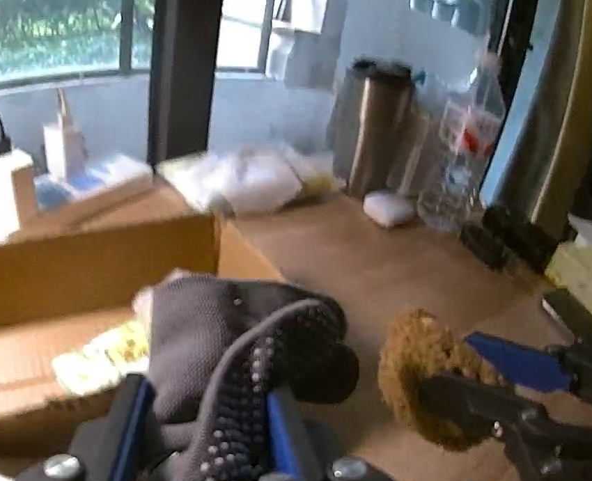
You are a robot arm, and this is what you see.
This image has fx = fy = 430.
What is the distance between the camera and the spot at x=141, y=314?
10.0 inches
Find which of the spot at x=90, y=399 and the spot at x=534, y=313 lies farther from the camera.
the spot at x=534, y=313
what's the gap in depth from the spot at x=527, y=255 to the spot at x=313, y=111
67.5 inches
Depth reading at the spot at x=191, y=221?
12.1 inches
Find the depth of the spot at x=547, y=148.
32.0 inches
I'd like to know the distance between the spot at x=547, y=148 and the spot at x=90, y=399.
38.0 inches
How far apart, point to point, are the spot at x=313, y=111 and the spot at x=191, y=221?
80.1 inches
